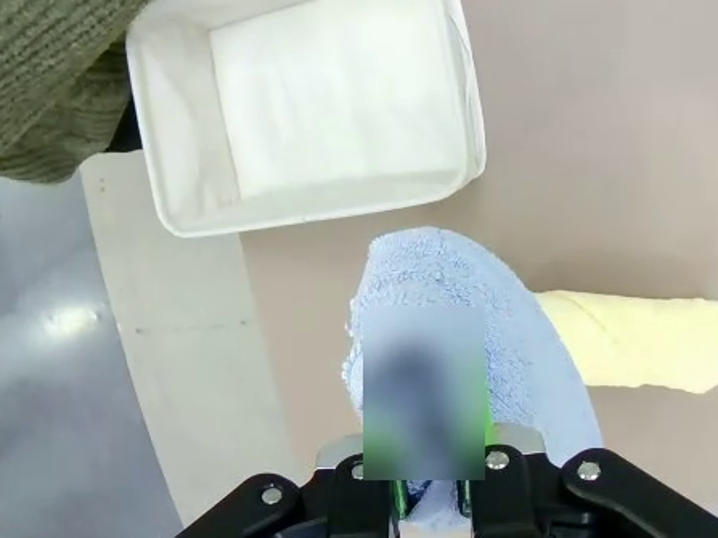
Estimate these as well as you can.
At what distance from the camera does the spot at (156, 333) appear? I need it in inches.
about 61.4 in
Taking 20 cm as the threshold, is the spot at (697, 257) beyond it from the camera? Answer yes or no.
yes
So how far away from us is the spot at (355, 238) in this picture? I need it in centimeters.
about 56.8 cm
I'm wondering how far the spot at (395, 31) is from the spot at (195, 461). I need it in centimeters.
about 147.9 cm
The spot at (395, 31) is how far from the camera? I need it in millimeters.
about 500 mm
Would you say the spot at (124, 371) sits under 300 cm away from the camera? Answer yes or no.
yes
